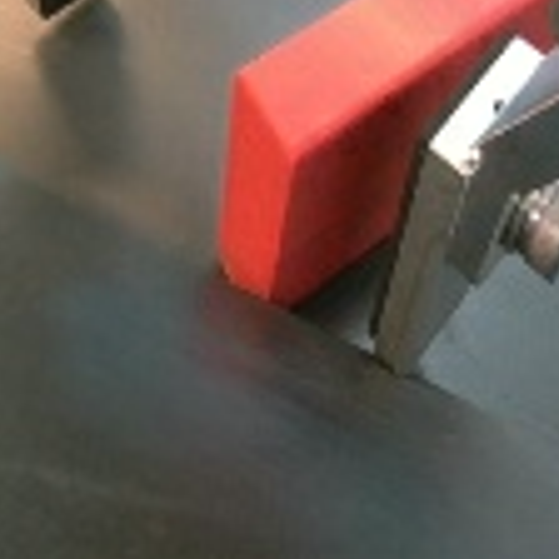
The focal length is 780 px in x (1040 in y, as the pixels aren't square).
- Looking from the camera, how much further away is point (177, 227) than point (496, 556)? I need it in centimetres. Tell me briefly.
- Around 5.8 centimetres, I think.
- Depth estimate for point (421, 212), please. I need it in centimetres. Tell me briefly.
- About 10.9 centimetres from the camera.
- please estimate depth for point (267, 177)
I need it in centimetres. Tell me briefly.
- It's about 12.0 centimetres away.
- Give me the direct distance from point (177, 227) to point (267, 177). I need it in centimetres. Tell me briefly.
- Looks like 3.7 centimetres.
